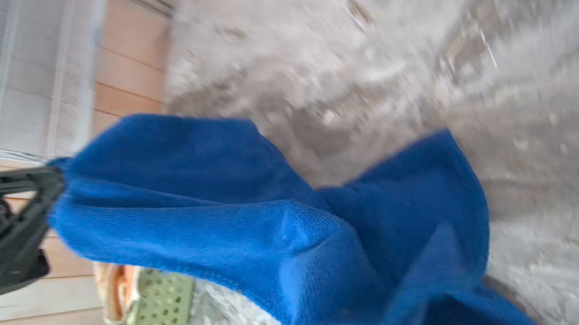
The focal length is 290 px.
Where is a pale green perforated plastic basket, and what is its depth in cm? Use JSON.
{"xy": [160, 310], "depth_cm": 40.7}
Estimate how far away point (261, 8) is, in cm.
39.3
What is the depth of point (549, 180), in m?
0.16
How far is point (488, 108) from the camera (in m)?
0.19
